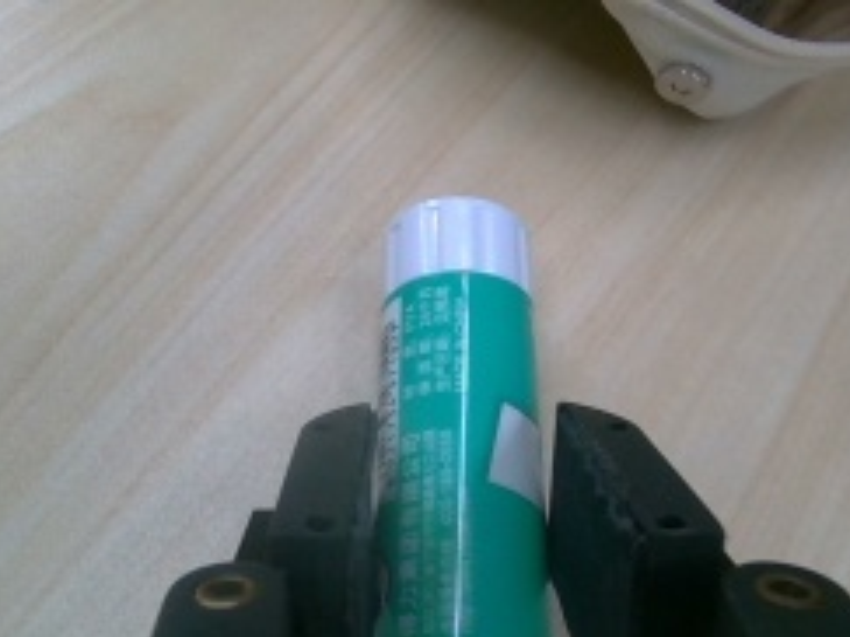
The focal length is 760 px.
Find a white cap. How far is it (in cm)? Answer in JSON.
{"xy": [456, 236], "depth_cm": 11.4}
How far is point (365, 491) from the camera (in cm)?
8.4
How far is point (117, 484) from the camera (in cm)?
12.6
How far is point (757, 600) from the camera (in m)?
0.068
